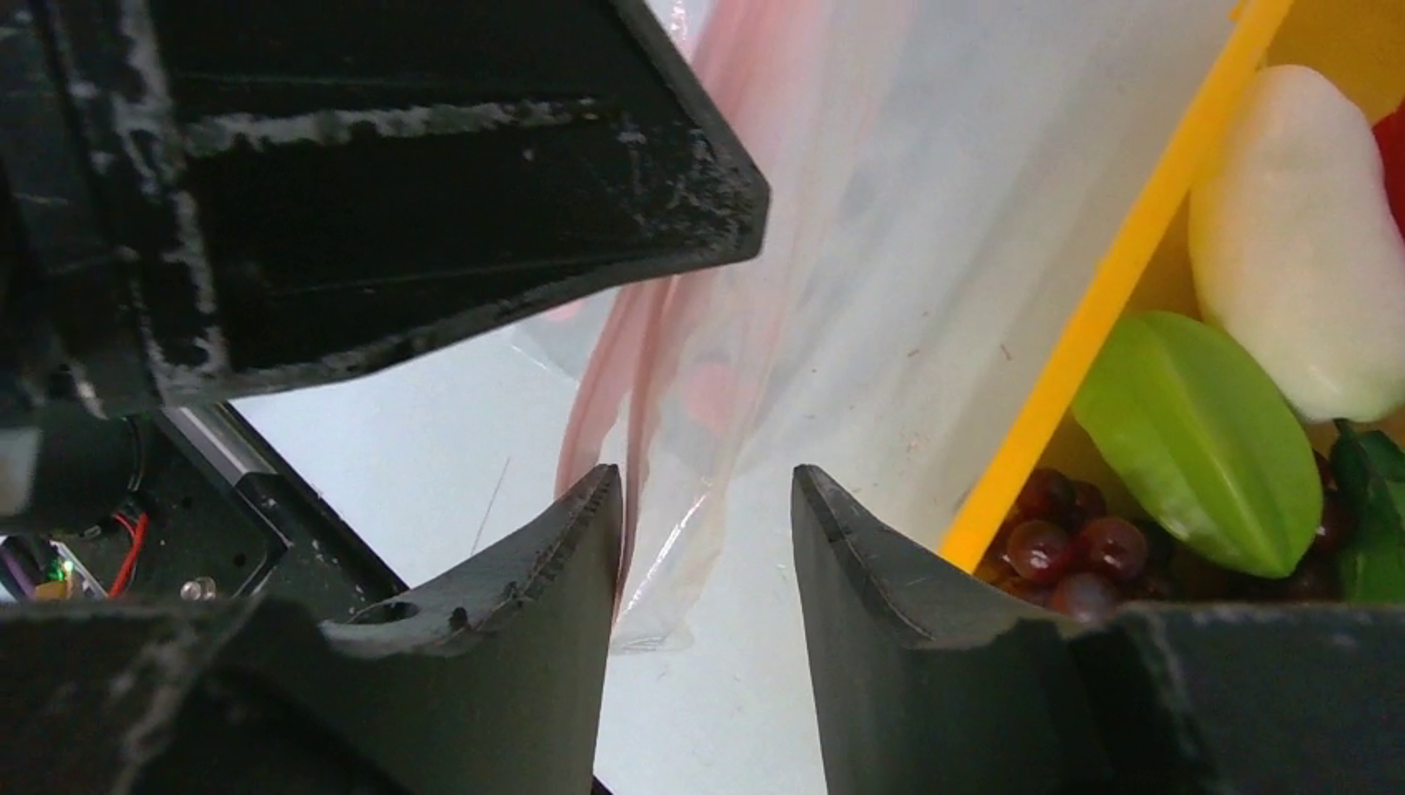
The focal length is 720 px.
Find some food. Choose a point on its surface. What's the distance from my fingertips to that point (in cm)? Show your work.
Where the fingertips would meet: at (705, 482), depth: about 14.9 cm
Food: at (1294, 232), depth: about 23.6 cm
Ahead = object depth - fingertip depth = 23.6 - 14.9 = 8.7 cm
Right of the fingertips: about 19.7 cm
Down from the fingertips: about -7.3 cm
Distance = sqrt(ahead^2 + right^2 + down^2) = sqrt(8.7^2 + 19.7^2 + (-7.3)^2) = 22.7 cm
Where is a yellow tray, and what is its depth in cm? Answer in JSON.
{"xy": [1339, 37], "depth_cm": 29.4}
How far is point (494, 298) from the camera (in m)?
0.086
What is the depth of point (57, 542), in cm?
34.0
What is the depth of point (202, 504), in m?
0.328
